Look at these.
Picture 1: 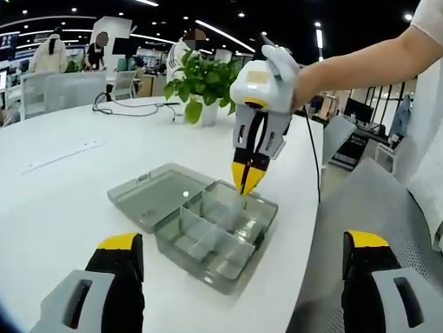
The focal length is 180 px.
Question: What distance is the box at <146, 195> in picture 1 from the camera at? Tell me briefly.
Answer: I'd say 28.3 cm.

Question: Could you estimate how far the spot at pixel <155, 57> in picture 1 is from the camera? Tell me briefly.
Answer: Somewhere near 448.9 cm.

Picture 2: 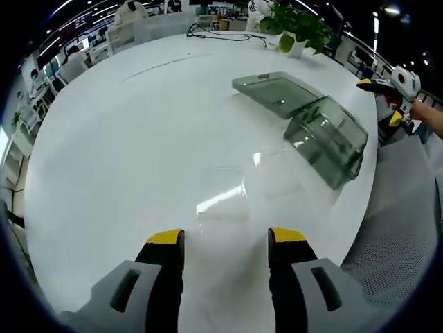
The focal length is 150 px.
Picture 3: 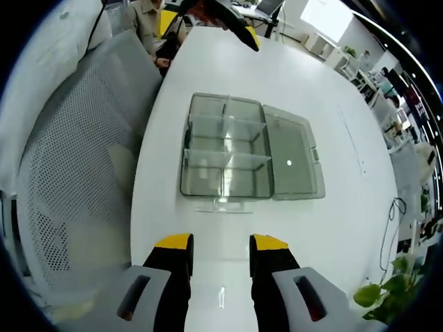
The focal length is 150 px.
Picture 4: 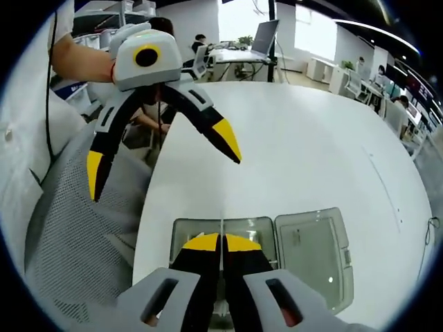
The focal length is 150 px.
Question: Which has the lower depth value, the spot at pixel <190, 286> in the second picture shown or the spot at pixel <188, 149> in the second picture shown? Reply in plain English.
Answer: Looks like the spot at pixel <190, 286> in the second picture shown.

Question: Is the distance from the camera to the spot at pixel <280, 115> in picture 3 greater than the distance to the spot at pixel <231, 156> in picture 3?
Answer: Yep

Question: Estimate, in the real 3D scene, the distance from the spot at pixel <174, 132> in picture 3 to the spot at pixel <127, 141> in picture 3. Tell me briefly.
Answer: ~8.7 cm

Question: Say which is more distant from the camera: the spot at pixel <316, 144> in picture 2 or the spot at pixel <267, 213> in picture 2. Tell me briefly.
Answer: My answer is the spot at pixel <316, 144> in picture 2.

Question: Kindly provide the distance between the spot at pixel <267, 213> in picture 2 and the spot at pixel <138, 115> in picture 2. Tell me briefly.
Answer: ~23.7 cm

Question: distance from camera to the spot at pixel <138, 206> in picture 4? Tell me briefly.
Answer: It's roughly 22.9 cm from the lens.

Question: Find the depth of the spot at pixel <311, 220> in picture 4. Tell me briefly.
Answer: Somewhere near 16.5 cm.

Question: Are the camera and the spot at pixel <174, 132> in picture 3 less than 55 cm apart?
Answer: Yep

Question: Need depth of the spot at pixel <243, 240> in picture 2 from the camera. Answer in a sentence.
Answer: The spot at pixel <243, 240> in picture 2 sits about 12.7 cm away.

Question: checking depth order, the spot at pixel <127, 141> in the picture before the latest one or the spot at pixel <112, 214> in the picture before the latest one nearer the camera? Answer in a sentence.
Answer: The spot at pixel <112, 214> in the picture before the latest one is in front.

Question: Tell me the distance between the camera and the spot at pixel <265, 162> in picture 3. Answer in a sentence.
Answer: The camera is 20.0 cm from the spot at pixel <265, 162> in picture 3.

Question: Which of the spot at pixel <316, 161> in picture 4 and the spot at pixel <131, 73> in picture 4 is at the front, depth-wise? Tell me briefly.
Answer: It's the spot at pixel <131, 73> in picture 4.

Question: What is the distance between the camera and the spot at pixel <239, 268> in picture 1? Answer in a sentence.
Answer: The camera is 21.5 cm from the spot at pixel <239, 268> in picture 1.

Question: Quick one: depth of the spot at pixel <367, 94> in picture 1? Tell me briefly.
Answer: Close to 351.3 cm.

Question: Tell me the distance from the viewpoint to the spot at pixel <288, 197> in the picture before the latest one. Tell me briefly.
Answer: I'd say 19.0 cm.

